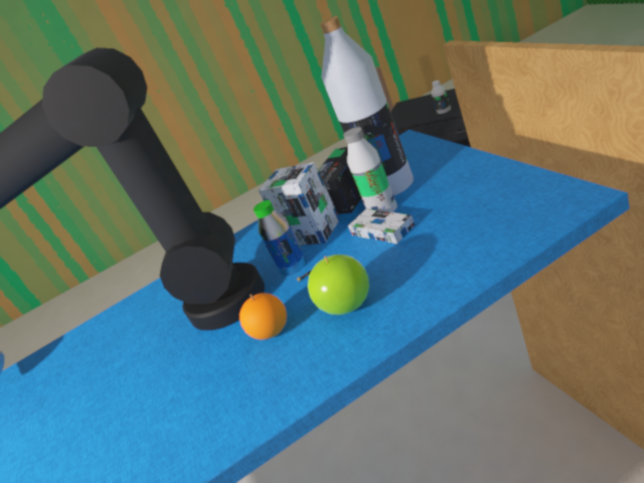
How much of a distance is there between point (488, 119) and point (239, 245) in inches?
23.40

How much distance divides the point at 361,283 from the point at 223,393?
0.232 metres

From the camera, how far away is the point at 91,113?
66.9 cm

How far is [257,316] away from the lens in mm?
736

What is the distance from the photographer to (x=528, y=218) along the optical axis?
0.766 metres

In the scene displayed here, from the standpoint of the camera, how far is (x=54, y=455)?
2.443 feet

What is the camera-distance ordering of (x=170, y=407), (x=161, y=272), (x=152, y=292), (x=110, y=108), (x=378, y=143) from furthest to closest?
1. (x=152, y=292)
2. (x=378, y=143)
3. (x=161, y=272)
4. (x=170, y=407)
5. (x=110, y=108)

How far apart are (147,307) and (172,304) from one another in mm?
60

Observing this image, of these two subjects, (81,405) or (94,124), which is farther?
(81,405)

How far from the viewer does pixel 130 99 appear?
2.235 ft

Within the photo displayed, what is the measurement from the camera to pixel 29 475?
0.730 m

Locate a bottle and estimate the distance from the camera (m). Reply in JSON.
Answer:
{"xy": [368, 173], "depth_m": 0.883}

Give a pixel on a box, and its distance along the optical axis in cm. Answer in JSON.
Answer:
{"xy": [381, 225], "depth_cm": 86.2}

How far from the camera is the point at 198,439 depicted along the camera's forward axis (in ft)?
2.173

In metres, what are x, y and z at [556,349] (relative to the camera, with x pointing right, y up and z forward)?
(0.632, -0.291, 1.461)

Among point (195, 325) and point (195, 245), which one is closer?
point (195, 245)

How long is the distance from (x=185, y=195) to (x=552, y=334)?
108.5 centimetres

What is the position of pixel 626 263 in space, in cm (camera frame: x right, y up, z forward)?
(57.8, -4.1, 103.2)

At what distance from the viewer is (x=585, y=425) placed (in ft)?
4.782
